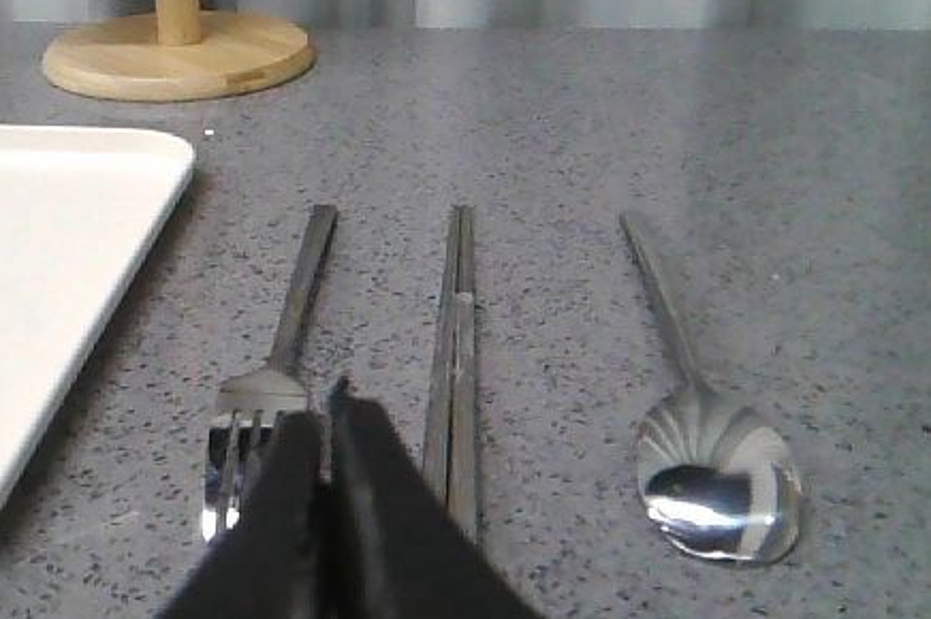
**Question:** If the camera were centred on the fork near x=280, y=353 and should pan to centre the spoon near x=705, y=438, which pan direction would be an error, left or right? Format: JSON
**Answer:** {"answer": "left"}

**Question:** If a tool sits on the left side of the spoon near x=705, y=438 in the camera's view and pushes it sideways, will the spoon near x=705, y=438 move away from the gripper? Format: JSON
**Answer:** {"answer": "yes"}

